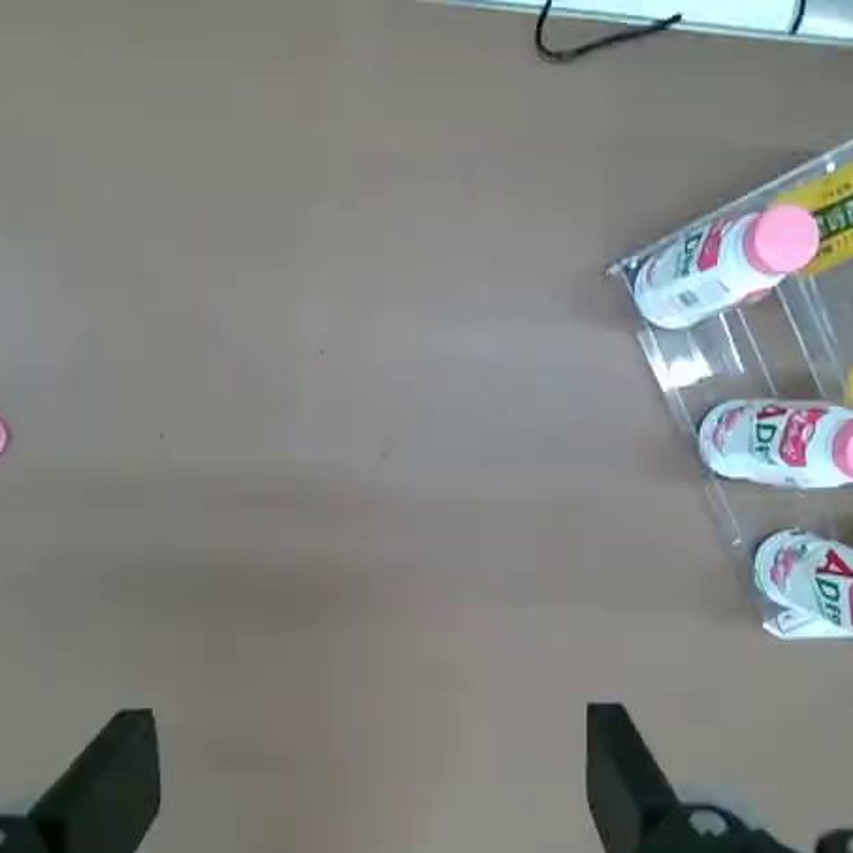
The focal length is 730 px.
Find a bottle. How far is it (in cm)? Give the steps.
Location: (724, 262)
Edges: (709, 225), (741, 299)
Apparent size = sqrt((741 - 709)^2 + (299 - 225)^2) = 81 px
True size ≈ 5.4 cm
Depth = focal length * true size / apparent size = 730 * 5.4 / 81 = 48.7 cm
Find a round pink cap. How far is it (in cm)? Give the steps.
Location: (782, 236)
Edges: (744, 240), (818, 240)
Apparent size = 818 - 744 = 74 px
True size ≈ 4.2 cm
Depth = focal length * true size / apparent size = 730 * 4.2 / 74 = 41.4 cm
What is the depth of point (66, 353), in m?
0.616
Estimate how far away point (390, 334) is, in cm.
62.1
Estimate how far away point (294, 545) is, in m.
0.631
